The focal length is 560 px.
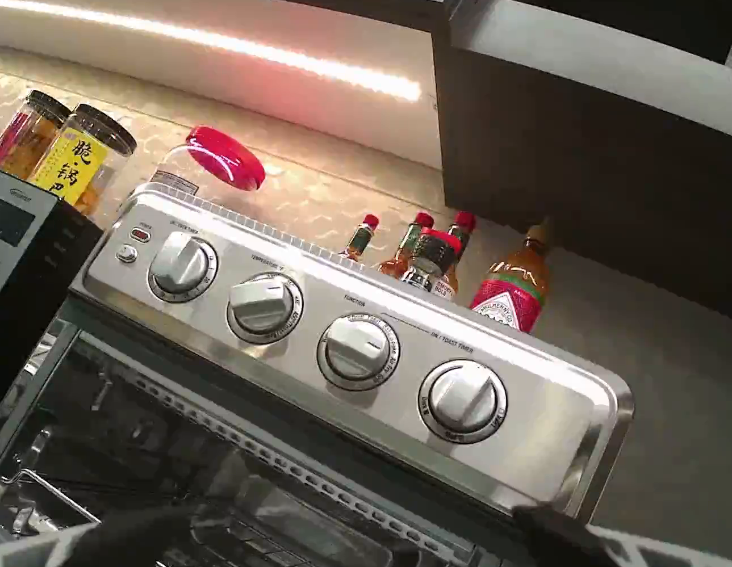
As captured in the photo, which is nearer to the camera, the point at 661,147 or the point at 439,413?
the point at 439,413

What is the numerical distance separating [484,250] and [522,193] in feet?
0.325

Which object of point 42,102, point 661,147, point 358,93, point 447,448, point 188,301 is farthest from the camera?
point 42,102

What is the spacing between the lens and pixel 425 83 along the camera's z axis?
627mm

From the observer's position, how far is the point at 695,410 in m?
0.651

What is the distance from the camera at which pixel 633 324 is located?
2.319 ft

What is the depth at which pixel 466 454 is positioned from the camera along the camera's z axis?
0.988 ft

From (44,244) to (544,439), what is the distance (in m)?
0.392

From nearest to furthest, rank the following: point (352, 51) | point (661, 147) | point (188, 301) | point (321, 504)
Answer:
point (321, 504) < point (188, 301) < point (661, 147) < point (352, 51)

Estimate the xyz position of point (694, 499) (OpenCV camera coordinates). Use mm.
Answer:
(397, 249, 609)

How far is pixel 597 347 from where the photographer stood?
0.703 m

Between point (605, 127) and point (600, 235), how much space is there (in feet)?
0.616

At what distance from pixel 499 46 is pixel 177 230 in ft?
1.107

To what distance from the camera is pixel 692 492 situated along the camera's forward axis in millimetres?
612

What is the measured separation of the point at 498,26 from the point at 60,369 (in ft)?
1.584

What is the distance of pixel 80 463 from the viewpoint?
1.230 ft

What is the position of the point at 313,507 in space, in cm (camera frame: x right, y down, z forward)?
(-3.3, 13.9, 33.3)

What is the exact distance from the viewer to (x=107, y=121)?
29.38 inches

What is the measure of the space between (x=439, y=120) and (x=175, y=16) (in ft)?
1.258

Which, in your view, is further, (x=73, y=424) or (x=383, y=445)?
(x=73, y=424)

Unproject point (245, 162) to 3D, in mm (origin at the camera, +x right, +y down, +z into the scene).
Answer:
(-164, -169, 769)

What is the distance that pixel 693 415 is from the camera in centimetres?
64.9

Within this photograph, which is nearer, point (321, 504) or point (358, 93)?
point (321, 504)
